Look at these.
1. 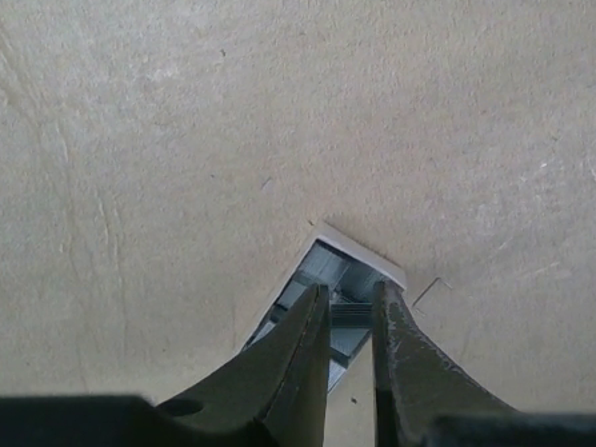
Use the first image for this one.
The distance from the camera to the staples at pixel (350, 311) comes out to 173mm.
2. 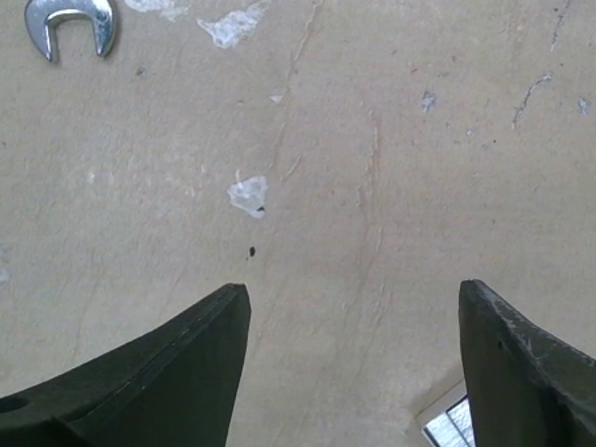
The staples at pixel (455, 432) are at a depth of 234mm.
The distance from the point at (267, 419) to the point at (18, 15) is 191mm.
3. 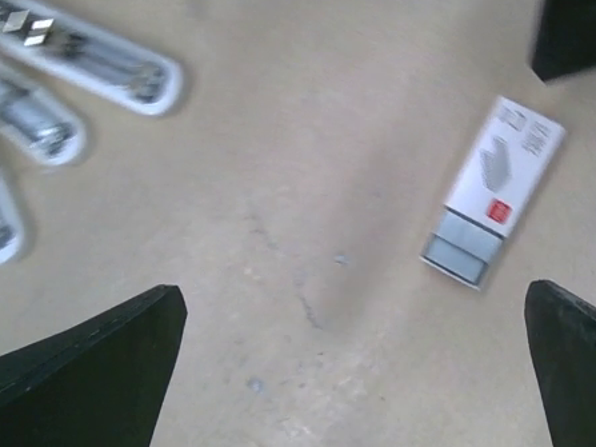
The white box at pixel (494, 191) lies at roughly 237mm from the camera.
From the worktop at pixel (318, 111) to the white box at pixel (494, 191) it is 92mm.
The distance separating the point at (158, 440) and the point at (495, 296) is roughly 172mm.
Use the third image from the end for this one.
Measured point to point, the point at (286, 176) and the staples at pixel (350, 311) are 45mm apart.
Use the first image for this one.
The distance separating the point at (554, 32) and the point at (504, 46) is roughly 14mm.
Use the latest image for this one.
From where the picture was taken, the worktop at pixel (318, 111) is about 274mm away.
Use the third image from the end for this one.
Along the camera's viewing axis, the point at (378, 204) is 165mm out.
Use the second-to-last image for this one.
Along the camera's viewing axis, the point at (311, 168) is 241mm out.
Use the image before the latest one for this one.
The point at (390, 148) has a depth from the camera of 241mm.
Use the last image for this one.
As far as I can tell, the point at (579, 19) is 177mm from the camera.
